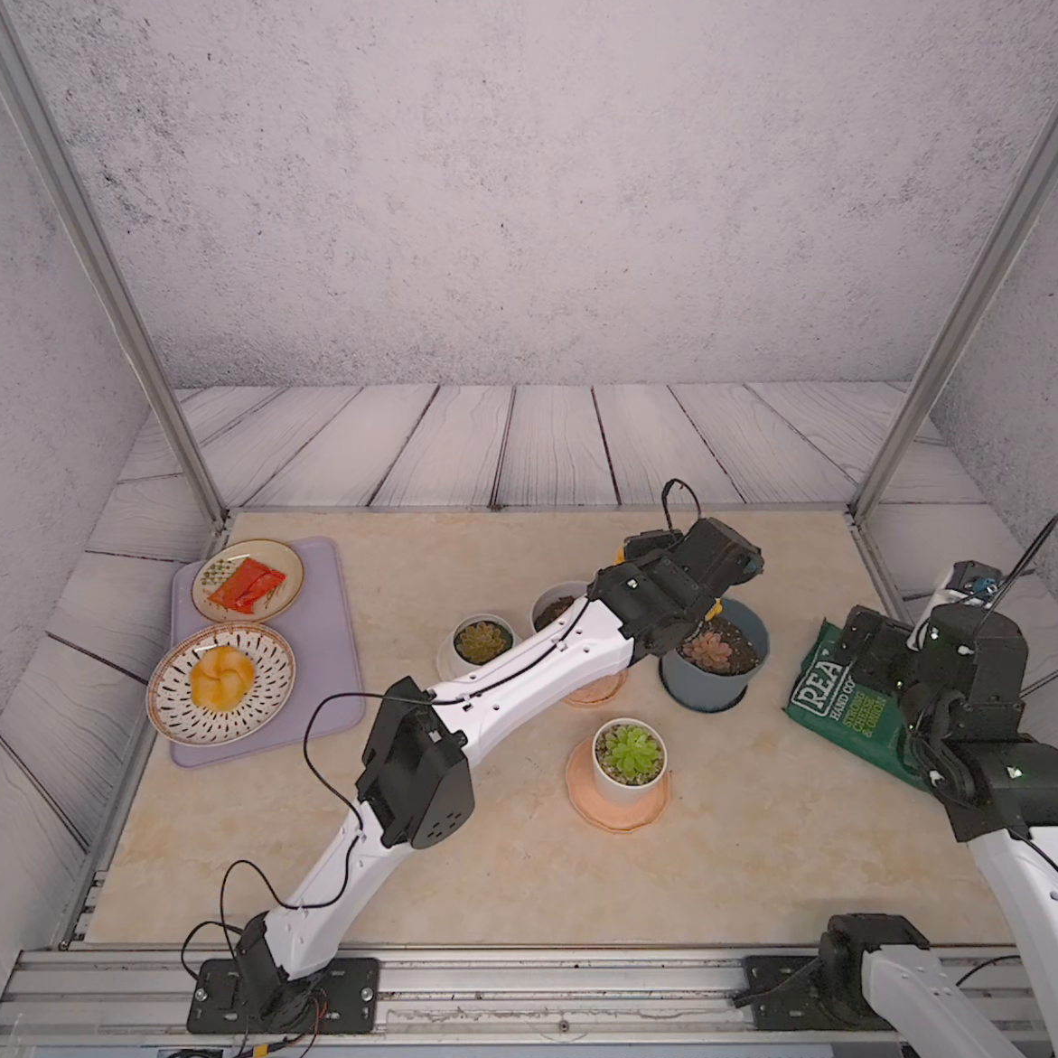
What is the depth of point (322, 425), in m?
1.138
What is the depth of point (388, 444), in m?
1.163
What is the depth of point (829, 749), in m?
0.932
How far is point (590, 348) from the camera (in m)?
1.031
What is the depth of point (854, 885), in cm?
82.7
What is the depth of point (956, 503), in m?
1.026
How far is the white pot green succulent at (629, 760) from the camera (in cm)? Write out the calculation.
Edges: (591, 760), (667, 760)
Real span ~ 9.3 cm
Span in pixels = 667 - 591 = 76 px
Focal length ~ 680 px
Distance = focal length * real span / span in pixels = 680 * 9.3 / 76 = 83.2 cm
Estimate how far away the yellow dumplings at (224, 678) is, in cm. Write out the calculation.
Edges: (224, 645), (224, 712)
Real span ~ 9.7 cm
Span in pixels = 712 - 645 = 67 px
Distance = focal length * real span / span in pixels = 680 * 9.7 / 67 = 98.4 cm
